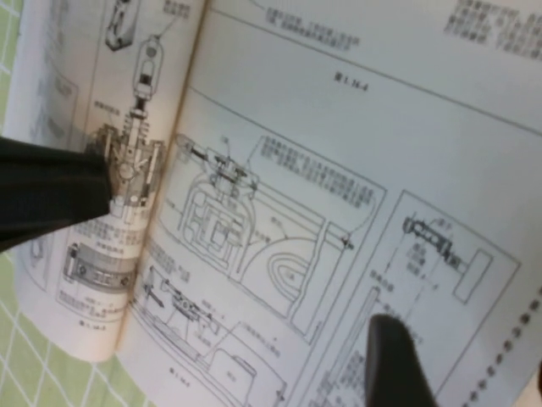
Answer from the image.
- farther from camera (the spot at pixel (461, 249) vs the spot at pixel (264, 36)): the spot at pixel (264, 36)
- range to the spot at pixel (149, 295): 0.254 metres
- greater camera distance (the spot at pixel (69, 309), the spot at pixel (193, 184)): the spot at pixel (69, 309)
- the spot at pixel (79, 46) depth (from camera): 0.231 metres
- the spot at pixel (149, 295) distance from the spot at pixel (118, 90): 0.099 metres
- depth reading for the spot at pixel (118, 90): 0.225 metres
